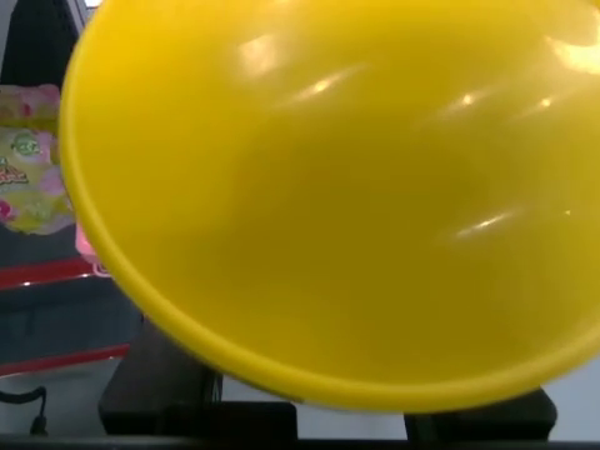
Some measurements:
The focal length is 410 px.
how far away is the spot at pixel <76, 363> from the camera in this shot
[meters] 0.984
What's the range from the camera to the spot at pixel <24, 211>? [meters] 0.643
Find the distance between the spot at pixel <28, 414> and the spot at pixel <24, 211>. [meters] 0.626
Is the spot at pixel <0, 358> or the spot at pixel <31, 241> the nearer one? spot at pixel <31, 241>
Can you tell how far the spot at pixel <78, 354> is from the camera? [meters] 0.971
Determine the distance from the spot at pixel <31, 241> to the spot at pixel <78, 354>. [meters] 0.418
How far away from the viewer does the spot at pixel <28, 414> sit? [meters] 0.960
